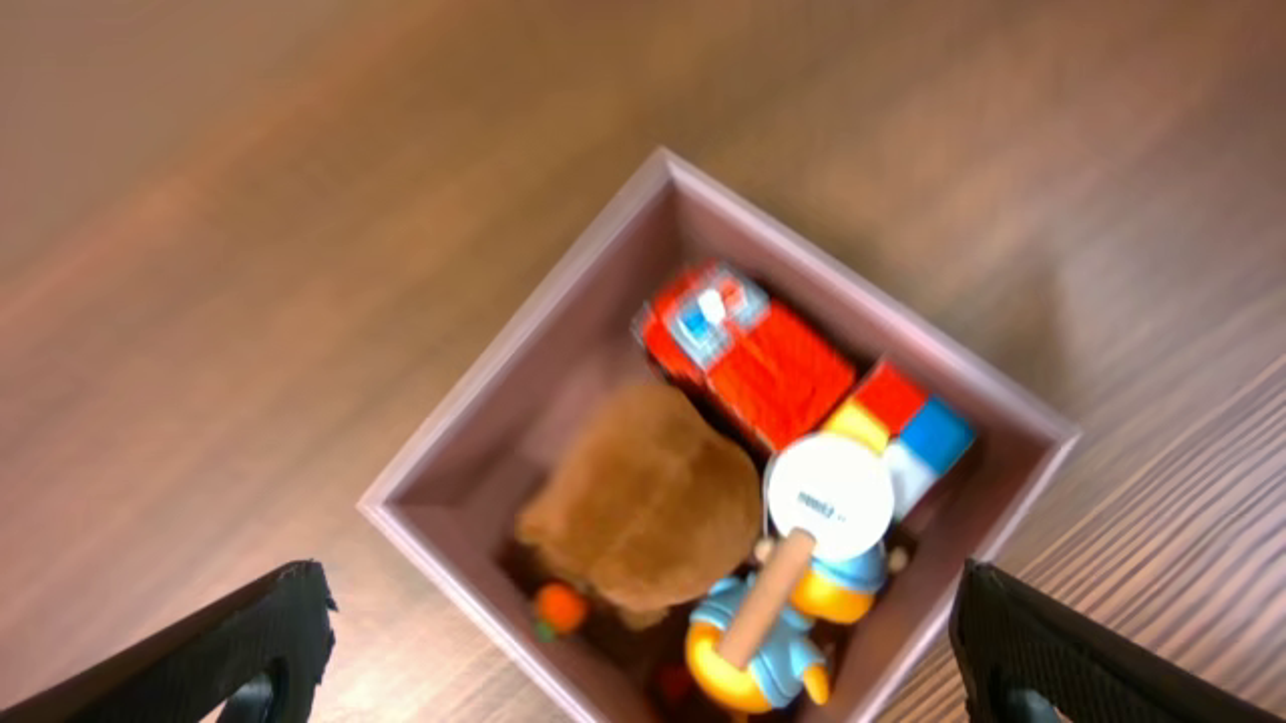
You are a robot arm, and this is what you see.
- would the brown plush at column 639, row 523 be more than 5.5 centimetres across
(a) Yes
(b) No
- (a)
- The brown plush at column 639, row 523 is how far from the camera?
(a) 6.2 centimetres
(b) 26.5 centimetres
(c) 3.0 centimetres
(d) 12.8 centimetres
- (b)
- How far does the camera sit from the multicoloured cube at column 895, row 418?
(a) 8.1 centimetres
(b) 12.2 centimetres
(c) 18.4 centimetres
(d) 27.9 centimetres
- (d)
